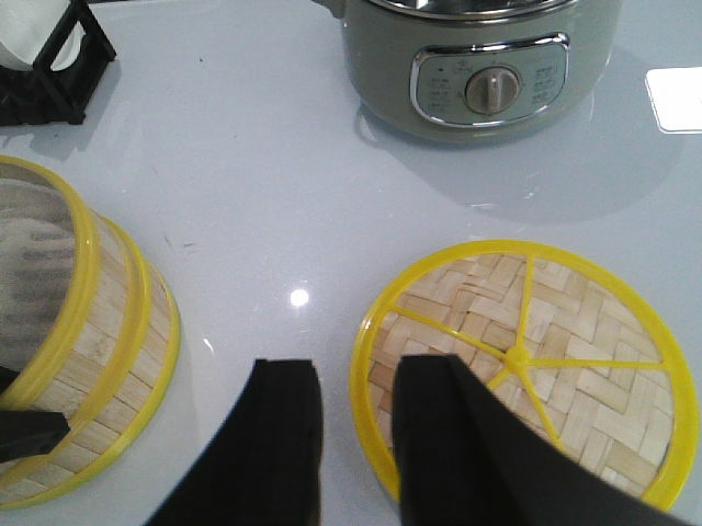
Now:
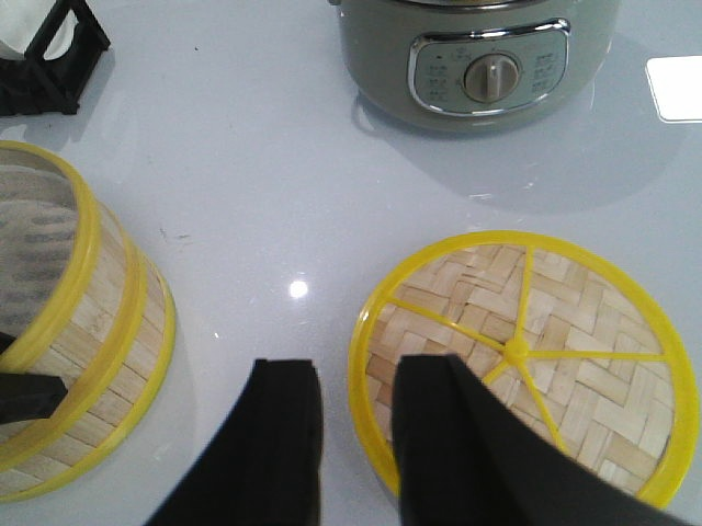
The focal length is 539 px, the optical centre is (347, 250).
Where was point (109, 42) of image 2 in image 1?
[115, 53]
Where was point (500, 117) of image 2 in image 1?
[501, 129]
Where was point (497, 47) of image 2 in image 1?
[498, 60]
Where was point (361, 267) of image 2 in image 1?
[363, 276]
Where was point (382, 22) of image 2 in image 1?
[384, 35]
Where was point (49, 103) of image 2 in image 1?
[56, 113]
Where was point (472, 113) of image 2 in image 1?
[473, 124]
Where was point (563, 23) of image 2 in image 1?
[562, 37]
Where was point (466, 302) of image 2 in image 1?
[468, 311]
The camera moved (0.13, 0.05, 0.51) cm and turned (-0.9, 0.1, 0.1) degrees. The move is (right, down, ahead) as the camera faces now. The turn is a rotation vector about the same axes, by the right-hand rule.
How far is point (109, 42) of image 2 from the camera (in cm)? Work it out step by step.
In image 1: (115, 53)
Lens distortion: small
Corrected for the turn = (115, 53) rotated by (0.9, -0.1, -0.1) degrees = (112, 44)
Shift in x = 112 − 109 = 3 px, too small to triangulate
Estimated depth ≈ 64.5 cm
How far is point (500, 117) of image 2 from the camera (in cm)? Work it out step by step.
In image 1: (501, 129)
Lens distortion: small
Corrected for the turn = (501, 129) rotated by (0.9, -0.1, -0.1) degrees = (500, 120)
Shift in y = 120 − 117 = 3 px, too small to triangulate
Estimated depth ≈ 44.7 cm
